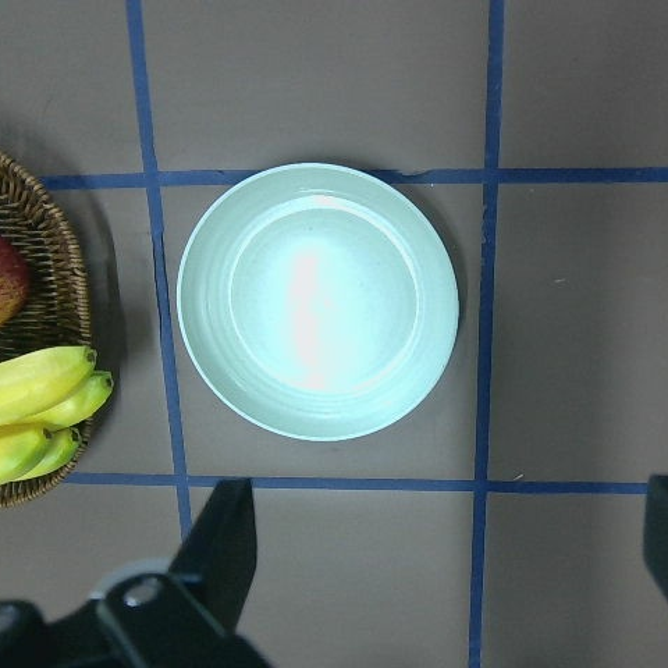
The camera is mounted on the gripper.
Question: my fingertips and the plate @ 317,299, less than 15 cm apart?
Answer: no

